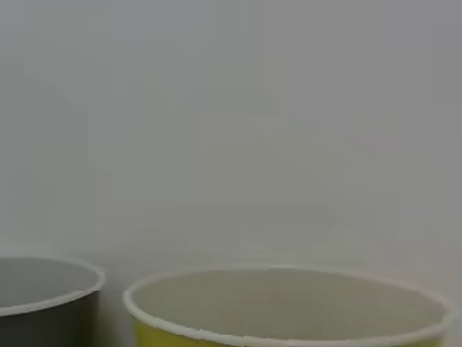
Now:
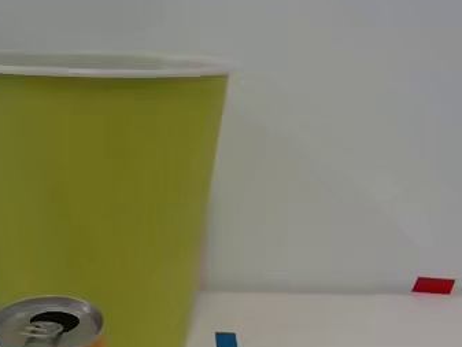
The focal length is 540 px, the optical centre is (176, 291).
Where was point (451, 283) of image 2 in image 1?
out of view
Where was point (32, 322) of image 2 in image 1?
out of view
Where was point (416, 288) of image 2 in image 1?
out of view
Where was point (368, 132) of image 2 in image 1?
out of view
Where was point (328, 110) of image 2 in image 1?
out of view
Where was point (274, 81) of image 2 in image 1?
out of view
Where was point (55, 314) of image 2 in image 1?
out of view
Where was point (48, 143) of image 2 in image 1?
out of view
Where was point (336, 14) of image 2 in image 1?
out of view
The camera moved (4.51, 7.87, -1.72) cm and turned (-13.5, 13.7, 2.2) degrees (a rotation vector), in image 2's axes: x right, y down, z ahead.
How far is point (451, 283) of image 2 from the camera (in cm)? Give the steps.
Same point in image 1: out of view, so can't triangulate
Depth ≈ 57.9 cm
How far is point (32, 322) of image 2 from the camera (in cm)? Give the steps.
Same point in image 1: out of view, so can't triangulate
Depth ≈ 24.2 cm
